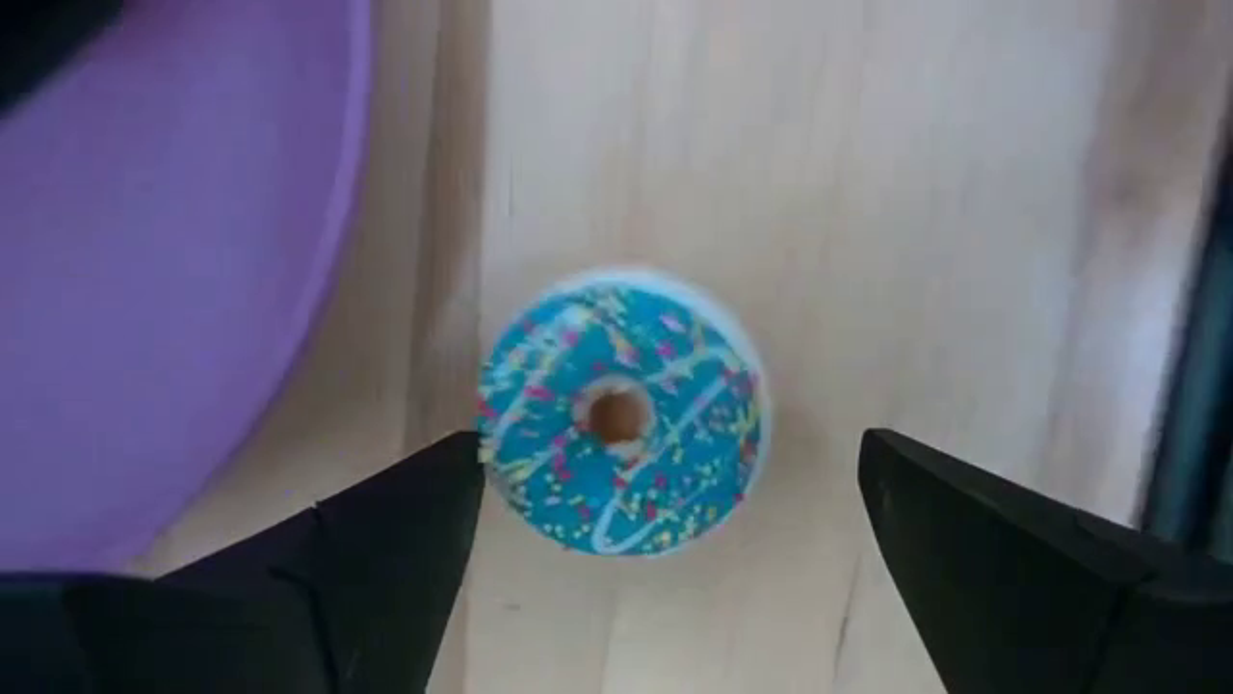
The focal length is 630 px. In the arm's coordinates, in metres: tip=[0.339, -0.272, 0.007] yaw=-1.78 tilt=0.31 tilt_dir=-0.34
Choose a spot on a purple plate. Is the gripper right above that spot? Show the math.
Purple plate: pixel (176, 253)
Going straight down, the gripper lands at: (678, 463)
Gap right in the picture ≈ -0.085 m
Gap up in the picture ≈ 0.036 m
Picture right, in the arm's axes = (cos(yaw), sin(yaw)) = (cos(-1.78), sin(-1.78)) = (-0.208, -0.978)
Picture up, in the arm's axes = (-sin(yaw), cos(yaw)) = (0.978, -0.208)
Move = gap right × picture right + gap up × picture up = -0.085 × (-0.208, -0.978) + 0.036 × (0.978, -0.208) = (0.053, 0.076) m
Goal = tip + move = (0.339, -0.272) + (0.053, 0.076) = (0.392, -0.196) m
Distance to move = √(0.053² + 0.076²) = 0.093 m
Lined up (within 0.02 m)? 0.093 ≥ 0.02, so no
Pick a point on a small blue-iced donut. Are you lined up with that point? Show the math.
Small blue-iced donut: pixel (617, 413)
Going straight down, the gripper lands at: (678, 463)
Gap right in the picture ≈ -0.011 m
Gap up in the picture ≈ 0.010 m
Picture right, in the arm's axes = (cos(yaw), sin(yaw)) = (cos(-1.78), sin(-1.78)) = (-0.208, -0.978)
Picture up, in the arm's axes = (-sin(yaw), cos(yaw)) = (0.978, -0.208)
Move = gap right × picture right + gap up × picture up = -0.011 × (-0.208, -0.978) + 0.010 × (0.978, -0.208) = (0.012, 0.009) m
Goal = tip + move = (0.339, -0.272) + (0.012, 0.009) = (0.351, -0.263) m
Distance to move = √(0.012² + 0.009²) = 0.015 m
Lined up (within 0.02 m)? 0.015 < 0.02, so yes
